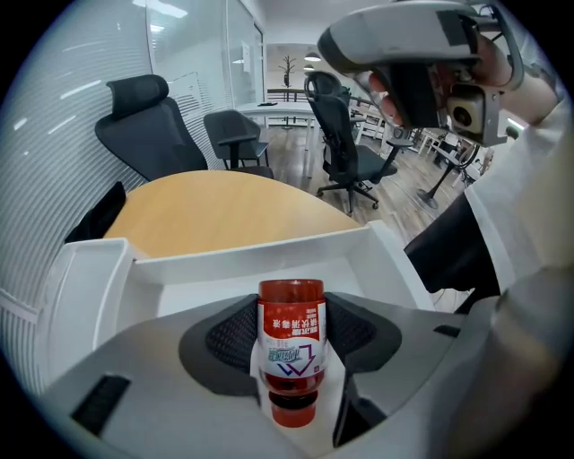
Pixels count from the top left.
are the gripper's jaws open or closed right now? they're closed around the thing between them.
camera to the point @ 268,265 distance pls about 119 mm
Less than 100 mm between the lens and the small bottle @ 292,341? yes
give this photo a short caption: gripper holding a red bottle in an office
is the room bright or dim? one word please bright
